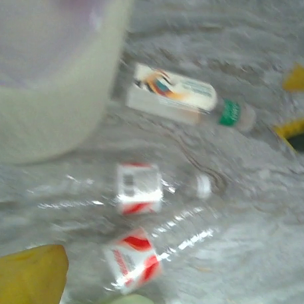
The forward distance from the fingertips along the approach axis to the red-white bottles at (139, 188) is 0.188 m.
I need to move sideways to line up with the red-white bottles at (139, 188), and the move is 0.061 m left.
